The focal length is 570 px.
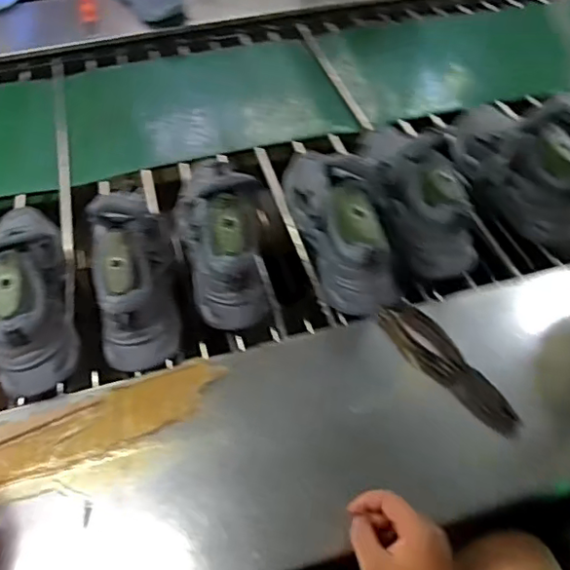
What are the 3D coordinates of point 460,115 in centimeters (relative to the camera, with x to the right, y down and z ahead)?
(32.7, -32.1, 106.1)

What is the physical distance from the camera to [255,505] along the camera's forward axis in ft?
2.066

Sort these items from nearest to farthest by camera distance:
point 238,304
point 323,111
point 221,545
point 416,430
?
point 221,545
point 416,430
point 238,304
point 323,111

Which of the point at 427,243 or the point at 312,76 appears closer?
the point at 427,243

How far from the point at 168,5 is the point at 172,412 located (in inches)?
41.42

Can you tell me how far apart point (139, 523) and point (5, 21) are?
1.357 meters

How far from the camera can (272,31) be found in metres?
1.300

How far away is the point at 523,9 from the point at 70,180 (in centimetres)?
131.6

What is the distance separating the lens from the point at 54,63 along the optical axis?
1.196 m

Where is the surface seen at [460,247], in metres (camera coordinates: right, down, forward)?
(0.252, -0.059, 0.853)

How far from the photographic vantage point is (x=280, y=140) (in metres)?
1.052

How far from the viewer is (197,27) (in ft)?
4.230

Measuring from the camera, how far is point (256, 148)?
1.039m

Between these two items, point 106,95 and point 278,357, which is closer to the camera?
point 278,357

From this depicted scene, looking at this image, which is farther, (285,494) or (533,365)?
(533,365)

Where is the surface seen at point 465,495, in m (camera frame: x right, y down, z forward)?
(0.178, 0.207, 0.636)

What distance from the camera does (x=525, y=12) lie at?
5.042ft

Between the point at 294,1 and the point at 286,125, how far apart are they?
60.6cm

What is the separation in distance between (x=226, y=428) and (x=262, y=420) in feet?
0.139

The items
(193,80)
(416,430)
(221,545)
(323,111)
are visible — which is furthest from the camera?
(193,80)

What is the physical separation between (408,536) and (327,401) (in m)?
0.197

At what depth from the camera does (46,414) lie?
2.202 ft

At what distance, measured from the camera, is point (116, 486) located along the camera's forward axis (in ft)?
2.055
